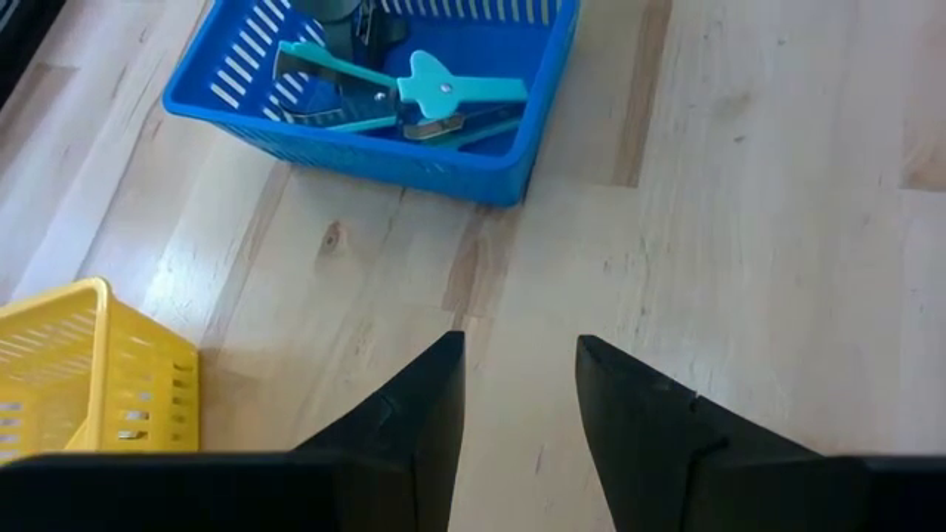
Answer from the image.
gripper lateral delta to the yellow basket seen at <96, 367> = left 14.0 cm
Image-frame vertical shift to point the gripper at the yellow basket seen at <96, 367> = down
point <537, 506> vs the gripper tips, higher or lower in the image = lower
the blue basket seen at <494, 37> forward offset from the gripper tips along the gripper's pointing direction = 16.3 cm
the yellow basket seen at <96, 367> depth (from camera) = 16.1 cm
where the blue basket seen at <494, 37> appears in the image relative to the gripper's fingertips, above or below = above
